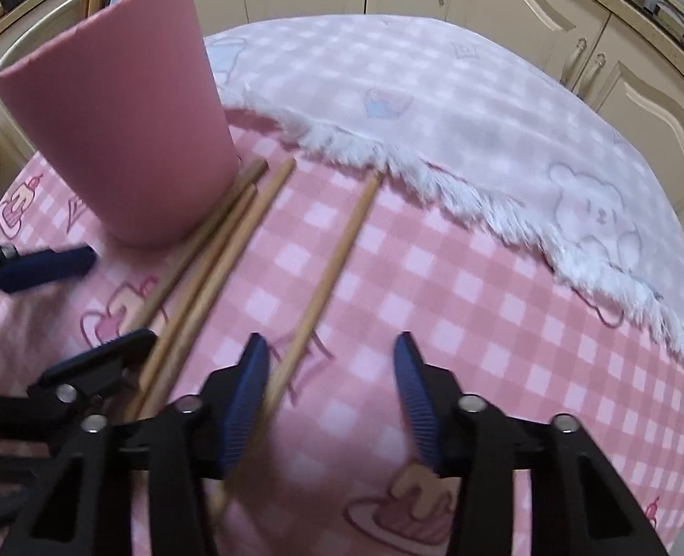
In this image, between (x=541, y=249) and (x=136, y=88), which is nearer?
(x=136, y=88)

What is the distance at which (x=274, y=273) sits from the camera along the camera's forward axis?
13.6 centimetres

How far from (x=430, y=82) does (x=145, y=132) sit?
17.6cm

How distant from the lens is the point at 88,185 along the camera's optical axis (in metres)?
0.092

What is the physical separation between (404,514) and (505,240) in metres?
0.126

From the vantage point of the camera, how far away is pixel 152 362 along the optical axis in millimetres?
117

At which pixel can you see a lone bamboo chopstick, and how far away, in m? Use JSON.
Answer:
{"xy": [334, 272], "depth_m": 0.136}

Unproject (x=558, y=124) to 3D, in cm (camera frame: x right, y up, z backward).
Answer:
(15.3, 10.4, -17.7)

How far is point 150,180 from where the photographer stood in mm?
103

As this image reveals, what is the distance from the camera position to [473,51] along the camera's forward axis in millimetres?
204

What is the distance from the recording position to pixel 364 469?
109 millimetres

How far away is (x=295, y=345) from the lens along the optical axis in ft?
0.411

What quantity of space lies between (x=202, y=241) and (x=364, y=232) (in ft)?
0.240

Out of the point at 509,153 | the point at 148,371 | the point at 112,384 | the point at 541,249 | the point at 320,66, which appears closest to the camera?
the point at 112,384

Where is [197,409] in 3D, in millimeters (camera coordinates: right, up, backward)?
(-37, -35, -75)

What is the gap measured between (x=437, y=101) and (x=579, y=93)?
1.811ft

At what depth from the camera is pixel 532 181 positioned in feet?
0.509

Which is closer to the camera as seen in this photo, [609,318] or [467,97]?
[609,318]
